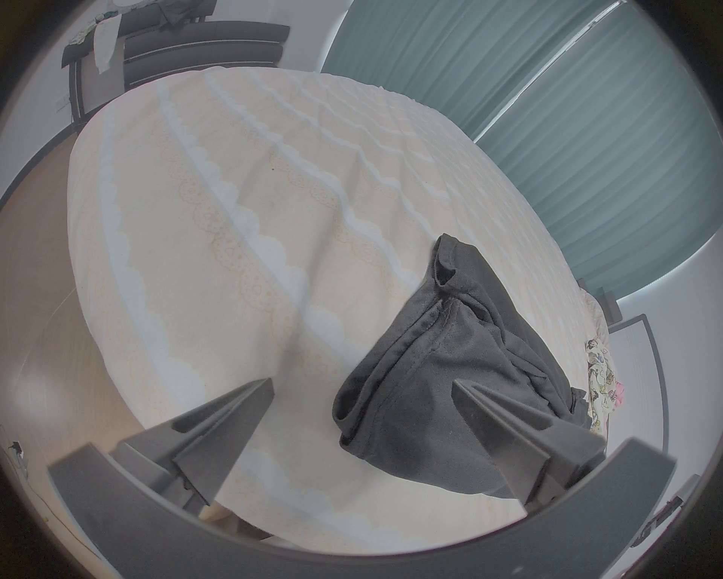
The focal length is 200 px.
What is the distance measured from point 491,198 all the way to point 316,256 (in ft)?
1.55

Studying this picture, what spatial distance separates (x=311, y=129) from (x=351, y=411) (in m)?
0.28

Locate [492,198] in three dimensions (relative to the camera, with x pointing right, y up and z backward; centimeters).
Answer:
(31.9, 22.1, -39.1)

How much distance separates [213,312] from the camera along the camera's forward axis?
8.2 centimetres

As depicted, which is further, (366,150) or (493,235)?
(493,235)

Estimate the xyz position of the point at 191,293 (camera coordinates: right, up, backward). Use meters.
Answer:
(-0.085, -0.002, -0.079)

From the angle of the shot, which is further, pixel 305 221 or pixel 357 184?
pixel 357 184

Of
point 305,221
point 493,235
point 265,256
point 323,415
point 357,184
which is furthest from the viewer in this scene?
point 493,235

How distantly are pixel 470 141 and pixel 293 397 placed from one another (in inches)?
47.84

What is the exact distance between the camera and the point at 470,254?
0.17 m

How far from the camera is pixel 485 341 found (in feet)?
0.41

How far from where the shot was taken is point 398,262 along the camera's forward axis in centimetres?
15.3

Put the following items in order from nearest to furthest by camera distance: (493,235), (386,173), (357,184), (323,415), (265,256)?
(323,415) < (265,256) < (357,184) < (386,173) < (493,235)

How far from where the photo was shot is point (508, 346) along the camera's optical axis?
0.15 meters

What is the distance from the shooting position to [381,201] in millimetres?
176

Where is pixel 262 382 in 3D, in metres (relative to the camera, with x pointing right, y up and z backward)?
(-0.044, -0.041, -0.076)

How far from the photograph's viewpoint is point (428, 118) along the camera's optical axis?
0.54 meters

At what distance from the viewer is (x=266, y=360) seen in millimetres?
85

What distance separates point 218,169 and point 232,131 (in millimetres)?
67

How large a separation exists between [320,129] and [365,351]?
0.25 meters

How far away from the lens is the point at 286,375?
0.284ft

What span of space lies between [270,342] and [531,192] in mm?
1737
